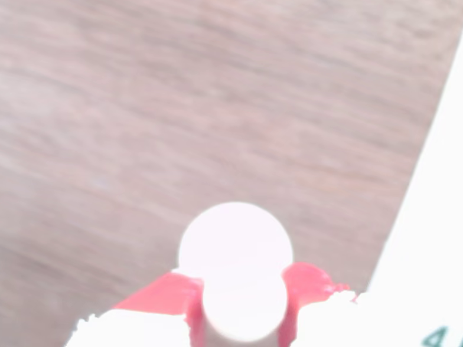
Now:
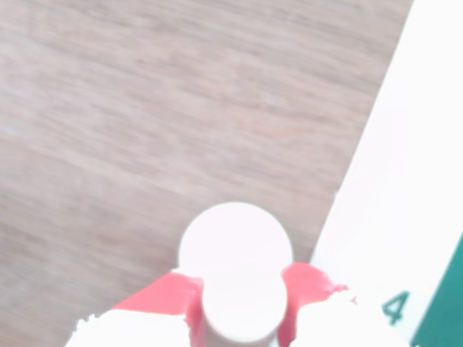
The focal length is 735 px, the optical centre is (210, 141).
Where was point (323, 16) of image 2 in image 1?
[372, 90]
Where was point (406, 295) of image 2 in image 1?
[444, 330]
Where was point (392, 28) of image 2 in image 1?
[431, 100]
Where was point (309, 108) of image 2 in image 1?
[359, 169]
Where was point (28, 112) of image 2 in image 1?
[113, 169]
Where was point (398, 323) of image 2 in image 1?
out of view
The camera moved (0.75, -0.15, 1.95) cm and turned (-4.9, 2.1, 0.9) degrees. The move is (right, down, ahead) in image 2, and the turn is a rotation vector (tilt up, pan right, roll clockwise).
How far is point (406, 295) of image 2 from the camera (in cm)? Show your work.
In image 1: (444, 330)
Lens distortion: too large to triangulate
Depth ≈ 12.2 cm
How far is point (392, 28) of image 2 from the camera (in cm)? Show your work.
In image 1: (431, 100)
Lens distortion: too large to triangulate
Depth ≈ 12.2 cm
